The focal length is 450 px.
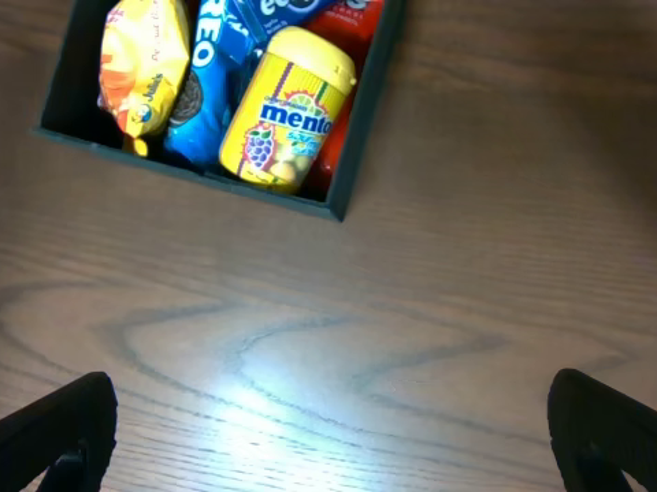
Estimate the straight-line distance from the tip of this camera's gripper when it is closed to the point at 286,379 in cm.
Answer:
24.2

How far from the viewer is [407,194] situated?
325 millimetres

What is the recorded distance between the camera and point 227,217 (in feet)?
1.114

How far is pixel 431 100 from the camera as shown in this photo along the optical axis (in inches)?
12.91

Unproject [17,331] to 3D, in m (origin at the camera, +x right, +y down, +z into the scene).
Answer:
(-0.251, 0.069, 0.353)

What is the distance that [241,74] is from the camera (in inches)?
11.22

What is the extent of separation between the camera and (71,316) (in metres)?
0.349

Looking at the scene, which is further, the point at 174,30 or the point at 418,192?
the point at 418,192

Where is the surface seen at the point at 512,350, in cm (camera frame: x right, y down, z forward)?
(12.8, 7.3, 31.0)

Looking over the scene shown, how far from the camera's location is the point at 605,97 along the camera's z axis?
314 mm

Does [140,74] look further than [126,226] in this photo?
No

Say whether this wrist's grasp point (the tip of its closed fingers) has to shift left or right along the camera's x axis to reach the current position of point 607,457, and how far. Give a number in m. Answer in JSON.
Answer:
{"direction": "right", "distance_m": 0.048}

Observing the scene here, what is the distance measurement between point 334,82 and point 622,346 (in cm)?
25.9

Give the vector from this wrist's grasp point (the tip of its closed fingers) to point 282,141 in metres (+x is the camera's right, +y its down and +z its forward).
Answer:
(-0.026, -0.095, 0.162)

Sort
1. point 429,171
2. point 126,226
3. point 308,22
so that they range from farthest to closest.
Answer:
point 126,226, point 429,171, point 308,22

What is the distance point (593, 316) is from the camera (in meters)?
0.305

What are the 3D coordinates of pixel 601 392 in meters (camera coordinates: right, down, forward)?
(0.050, 0.027, 0.080)

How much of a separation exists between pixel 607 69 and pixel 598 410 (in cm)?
32.2

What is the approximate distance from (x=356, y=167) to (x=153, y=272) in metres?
0.175

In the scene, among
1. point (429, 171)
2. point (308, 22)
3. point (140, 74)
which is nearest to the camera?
point (140, 74)

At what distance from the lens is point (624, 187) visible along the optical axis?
30.8 cm

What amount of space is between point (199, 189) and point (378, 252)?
146mm

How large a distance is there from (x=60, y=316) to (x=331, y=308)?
0.711 ft

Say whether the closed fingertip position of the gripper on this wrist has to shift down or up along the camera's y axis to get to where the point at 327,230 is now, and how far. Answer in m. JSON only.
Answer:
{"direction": "up", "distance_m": 0.046}

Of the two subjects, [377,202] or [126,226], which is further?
[126,226]

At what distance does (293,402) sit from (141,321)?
13.3 centimetres

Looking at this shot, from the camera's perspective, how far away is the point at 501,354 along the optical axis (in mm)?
310
